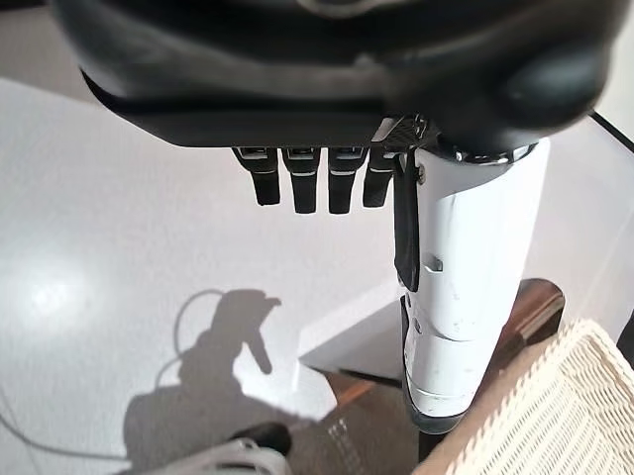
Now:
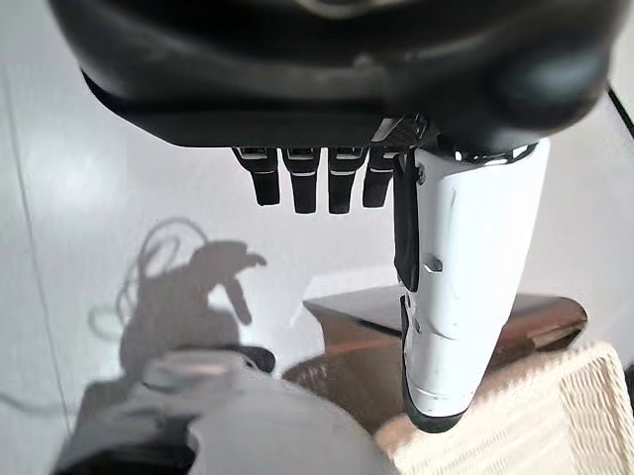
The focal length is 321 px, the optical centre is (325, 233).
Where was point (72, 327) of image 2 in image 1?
out of view
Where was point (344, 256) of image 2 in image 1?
[326, 300]
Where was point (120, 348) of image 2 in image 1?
out of view
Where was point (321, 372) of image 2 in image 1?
[340, 428]
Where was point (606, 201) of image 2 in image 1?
[551, 157]
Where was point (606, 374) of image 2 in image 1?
[598, 348]
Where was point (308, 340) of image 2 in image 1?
[315, 399]
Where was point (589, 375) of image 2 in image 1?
[584, 353]
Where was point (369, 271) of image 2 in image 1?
[356, 305]
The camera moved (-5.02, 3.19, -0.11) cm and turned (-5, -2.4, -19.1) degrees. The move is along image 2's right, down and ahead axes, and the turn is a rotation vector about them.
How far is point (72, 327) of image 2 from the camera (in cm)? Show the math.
Match in image 1: out of view, so can't triangulate
Estimated depth: about 56.0 cm
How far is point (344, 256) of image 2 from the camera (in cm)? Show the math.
Match in image 1: (326, 300)
Lens distortion: small
Corrected for the turn = (326, 300) rotated by (5, 2.4, 19.1) degrees = (322, 271)
Parallax in x = 322 - 344 = -22 px
Pixels from centre = 322 - 325 = -3 px
Depth = (focal length * move right - pixels from centre * move ahead) / parallax = (321 * (-5.02) - (-3) * (-0.11)) / (-22) = (-1611.42 - 0.33) / (-22) = -1611.75 / (-22) = 73.3 cm
